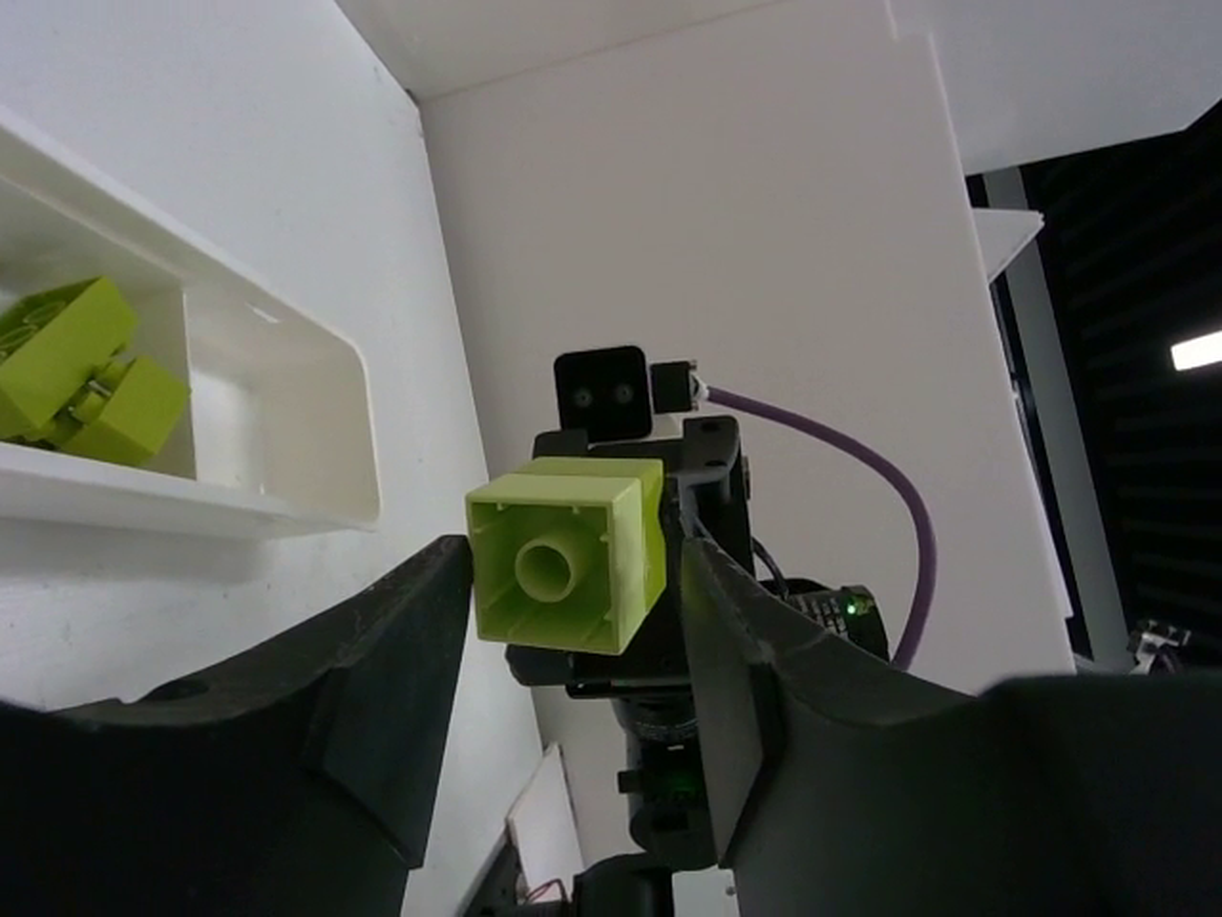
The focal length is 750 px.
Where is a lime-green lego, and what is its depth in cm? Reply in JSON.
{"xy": [566, 530], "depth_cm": 14.9}
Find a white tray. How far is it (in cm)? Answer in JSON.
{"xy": [270, 453], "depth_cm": 37.5}
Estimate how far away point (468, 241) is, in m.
0.823
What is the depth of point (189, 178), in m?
0.365
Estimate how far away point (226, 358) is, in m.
0.349
